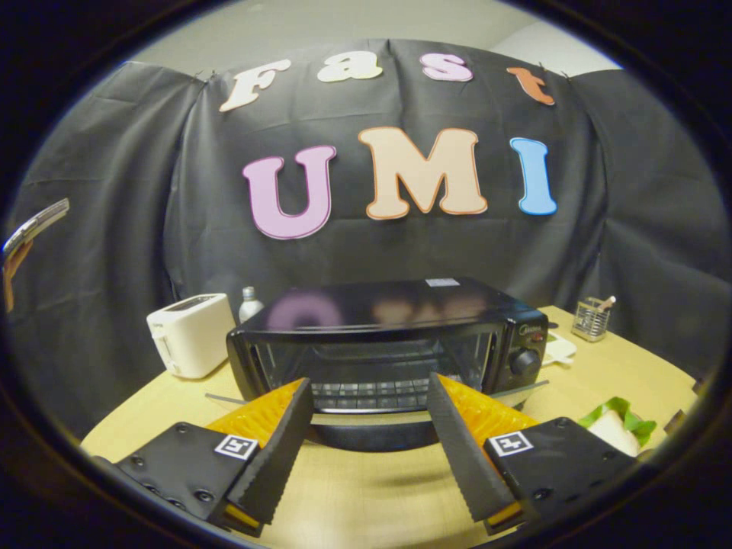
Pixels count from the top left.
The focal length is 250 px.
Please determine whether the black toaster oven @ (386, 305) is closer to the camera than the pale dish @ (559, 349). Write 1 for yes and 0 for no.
1
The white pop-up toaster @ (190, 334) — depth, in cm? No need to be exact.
Approximately 38cm
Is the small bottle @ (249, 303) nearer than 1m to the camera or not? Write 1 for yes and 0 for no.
1
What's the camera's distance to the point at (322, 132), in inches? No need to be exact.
Approximately 25in
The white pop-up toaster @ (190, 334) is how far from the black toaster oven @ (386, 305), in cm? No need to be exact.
Approximately 39cm
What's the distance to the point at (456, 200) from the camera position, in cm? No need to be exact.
Approximately 65cm
